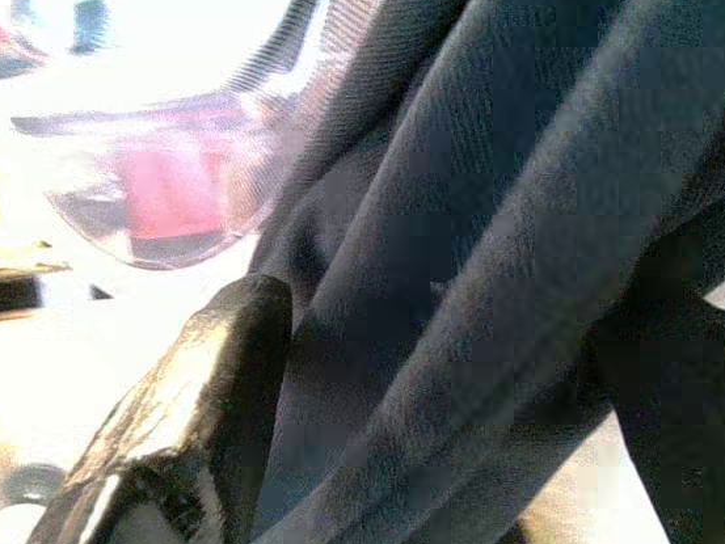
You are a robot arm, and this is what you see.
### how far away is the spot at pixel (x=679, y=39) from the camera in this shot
I'd estimate 0.057 m.

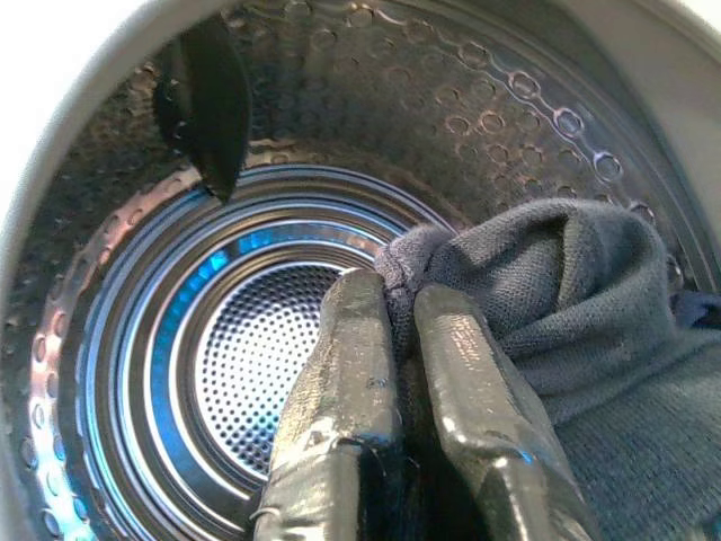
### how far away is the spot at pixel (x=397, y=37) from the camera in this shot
I'd estimate 0.395 m.

